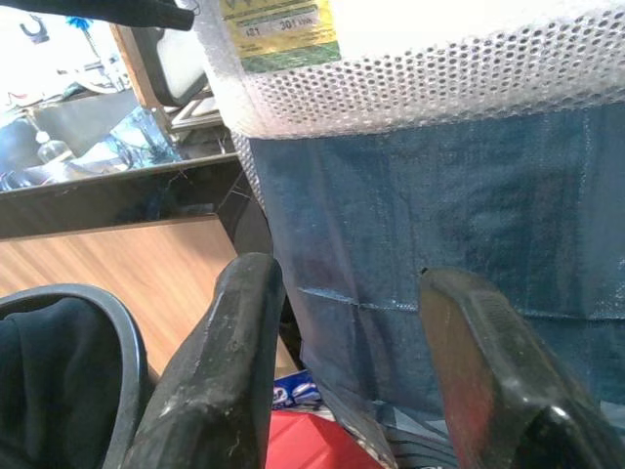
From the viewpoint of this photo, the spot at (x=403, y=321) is 17 inches away.
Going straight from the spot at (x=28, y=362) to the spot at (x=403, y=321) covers 13 inches.
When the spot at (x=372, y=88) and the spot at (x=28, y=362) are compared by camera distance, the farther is the spot at (x=372, y=88).
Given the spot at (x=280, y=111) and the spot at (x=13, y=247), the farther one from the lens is the spot at (x=13, y=247).
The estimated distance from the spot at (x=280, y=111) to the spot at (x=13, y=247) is 28 inches.
